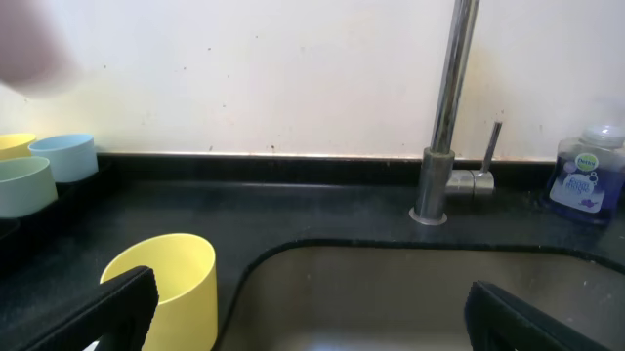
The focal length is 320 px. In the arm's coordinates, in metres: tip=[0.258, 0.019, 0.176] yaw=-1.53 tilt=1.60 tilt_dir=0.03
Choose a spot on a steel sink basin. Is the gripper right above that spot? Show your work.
Steel sink basin: pixel (330, 297)
Spot straight below the gripper: below the picture
Gap right in the picture: about 0.011 m
Gap up in the picture: about 0.215 m
Picture right, in the arm's axes = (cos(yaw), sin(yaw)) = (cos(-1.53), sin(-1.53)) = (0.041, -0.999)
Picture up, in the arm's axes = (-sin(yaw), cos(yaw)) = (0.999, 0.041)
Move = gap right * picture right + gap up * picture up = 0.011 * (0.041, -0.999) + 0.215 * (0.999, 0.041) = (0.215, -0.002) m
New position = tip + move = (0.258, 0.019) + (0.215, -0.002) = (0.473, 0.017) m
Length of the move = sqrt(0.215^2 + (-0.002)^2) = 0.215 m
Lined up (within 0.02 m)? 0.215 >= 0.02, so no
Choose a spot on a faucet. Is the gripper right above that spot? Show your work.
Faucet: pixel (443, 180)
Spot straight below the gripper: below the picture
Gap right in the picture: about 0.156 m
Gap up in the picture: about 0.283 m
Picture right, in the arm's axes = (cos(yaw), sin(yaw)) = (cos(-1.53), sin(-1.53)) = (0.041, -0.999)
Picture up, in the arm's axes = (-sin(yaw), cos(yaw)) = (0.999, 0.041)
Move = gap right * picture right + gap up * picture up = 0.156 * (0.041, -0.999) + 0.283 * (0.999, 0.041) = (0.289, -0.144) m
New position = tip + move = (0.258, 0.019) + (0.289, -0.144) = (0.547, -0.125) m
Length of the move = sqrt(0.289^2 + (-0.144)^2) = 0.323 m
Lined up (within 0.02 m)? 0.323 >= 0.02, so no
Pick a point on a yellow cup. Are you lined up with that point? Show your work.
Yellow cup: pixel (177, 253)
Spot straight below the gripper: below the picture
Gap right in the picture: about -0.116 m
Gap up in the picture: about 0.133 m
Picture right, in the arm's axes = (cos(yaw), sin(yaw)) = (cos(-1.53), sin(-1.53)) = (0.041, -0.999)
Picture up, in the arm's axes = (-sin(yaw), cos(yaw)) = (0.999, 0.041)
Move = gap right * picture right + gap up * picture up = -0.116 * (0.041, -0.999) + 0.133 * (0.999, 0.041) = (0.128, 0.121) m
New position = tip + move = (0.258, 0.019) + (0.128, 0.121) = (0.386, 0.140) m
Length of the move = sqrt(0.128^2 + 0.121^2) = 0.176 m
Lined up (within 0.02 m)? 0.176 >= 0.02, so no
